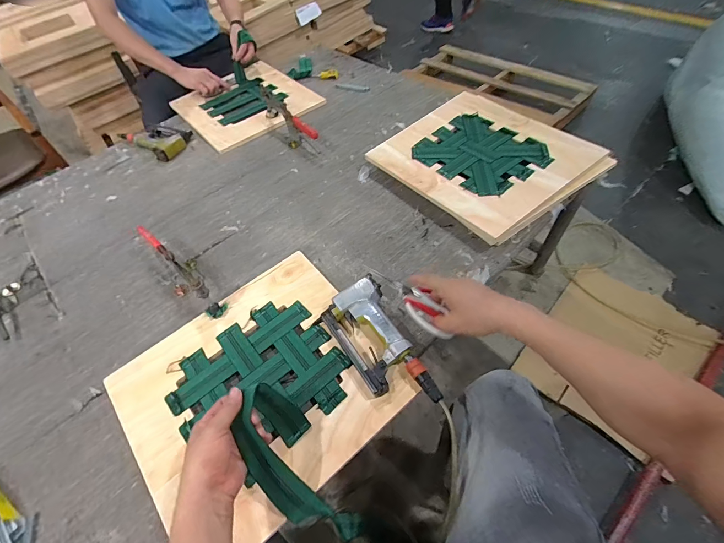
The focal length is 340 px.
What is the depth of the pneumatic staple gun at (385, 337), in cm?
60.4
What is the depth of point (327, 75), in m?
1.266
